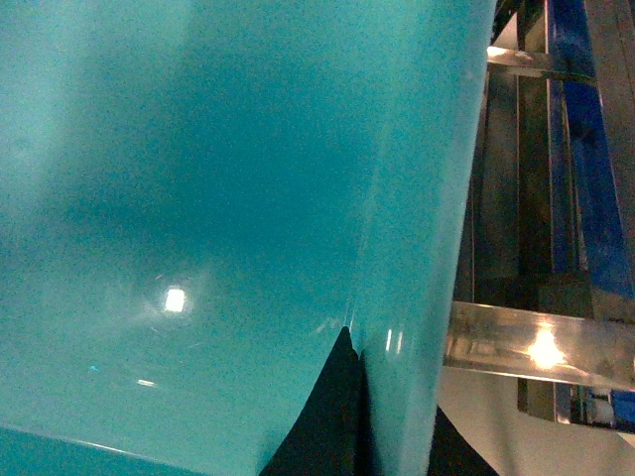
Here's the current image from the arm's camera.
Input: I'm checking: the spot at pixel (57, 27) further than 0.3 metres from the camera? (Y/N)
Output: N
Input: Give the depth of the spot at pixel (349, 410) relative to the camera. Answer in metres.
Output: Relative to the camera, the spot at pixel (349, 410) sits at a depth of 0.073 metres.
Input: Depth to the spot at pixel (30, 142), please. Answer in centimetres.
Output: Seen from the camera, the spot at pixel (30, 142) lies at a depth of 17.7 centimetres.
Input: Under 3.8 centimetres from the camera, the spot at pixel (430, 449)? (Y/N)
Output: N
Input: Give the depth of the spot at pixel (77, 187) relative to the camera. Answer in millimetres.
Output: The camera is separated from the spot at pixel (77, 187) by 175 millimetres.
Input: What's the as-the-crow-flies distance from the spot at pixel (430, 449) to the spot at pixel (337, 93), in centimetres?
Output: Between the spot at pixel (430, 449) and the spot at pixel (337, 93), the distance is 14.2 centimetres.
